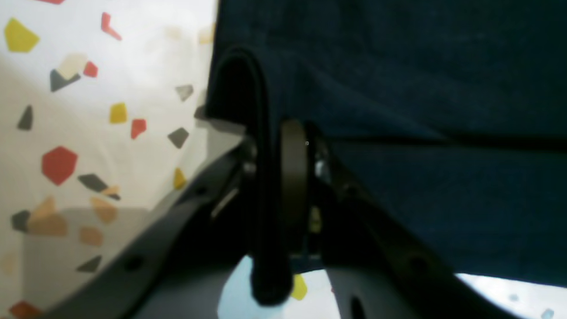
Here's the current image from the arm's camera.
Query: Find the distance between the spot at pixel (365, 81) and the camera. Answer in a sentence.
Result: The spot at pixel (365, 81) sits 13.3cm from the camera.
Query: please estimate depth for the spot at pixel (297, 277)
Answer in a sentence.
Result: From the viewpoint of this photo, the spot at pixel (297, 277) is 13.5cm away.
Query: What distance is there between the spot at pixel (55, 283) and the spot at pixel (297, 277)? Answer in a sentence.
Result: The Euclidean distance from the spot at pixel (55, 283) to the spot at pixel (297, 277) measures 9.6cm.
Query: If I'm looking through this camera, how far away is the spot at pixel (55, 283)? Answer in a sentence.
Result: The picture puts the spot at pixel (55, 283) at a depth of 12.2cm.
Query: What's the z-distance of the spot at pixel (45, 104) from the camera? Answer in a sentence.
Result: The camera's distance to the spot at pixel (45, 104) comes out to 12.2cm.
